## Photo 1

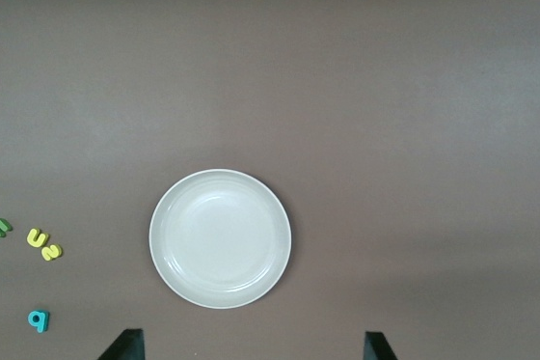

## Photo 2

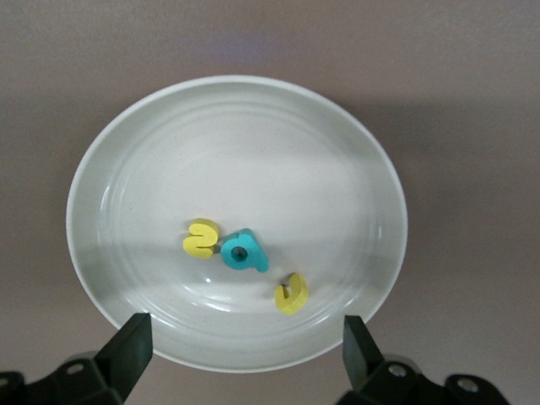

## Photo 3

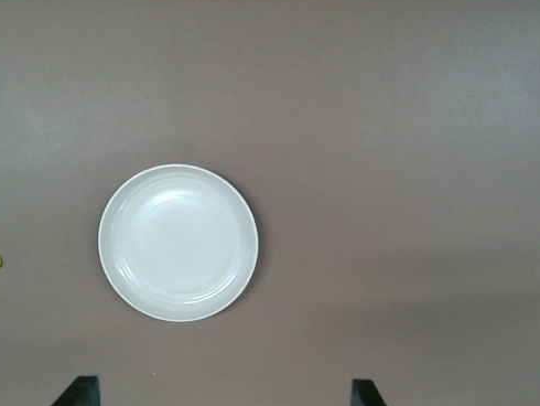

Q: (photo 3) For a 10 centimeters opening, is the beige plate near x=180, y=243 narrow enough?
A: No.
